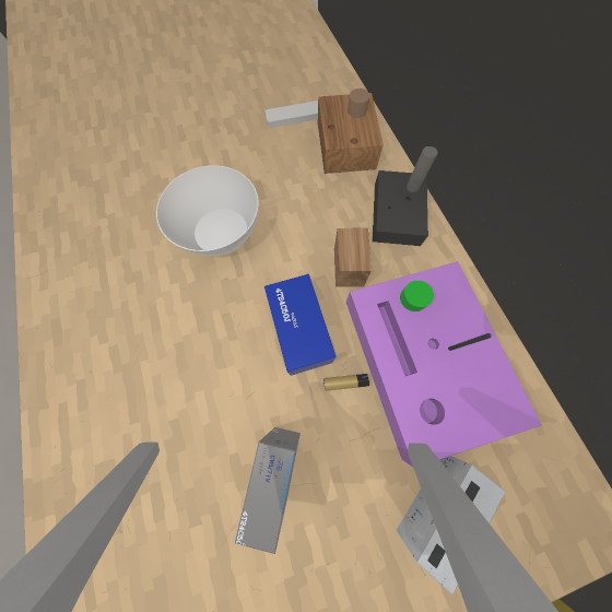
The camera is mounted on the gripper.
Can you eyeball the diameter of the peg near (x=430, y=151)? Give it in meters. Approximately 0.017m
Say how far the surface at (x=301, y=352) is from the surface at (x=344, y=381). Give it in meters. Approximately 0.068m
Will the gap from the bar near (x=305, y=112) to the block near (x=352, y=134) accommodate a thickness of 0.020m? No
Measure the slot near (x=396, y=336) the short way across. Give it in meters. Approximately 0.014m
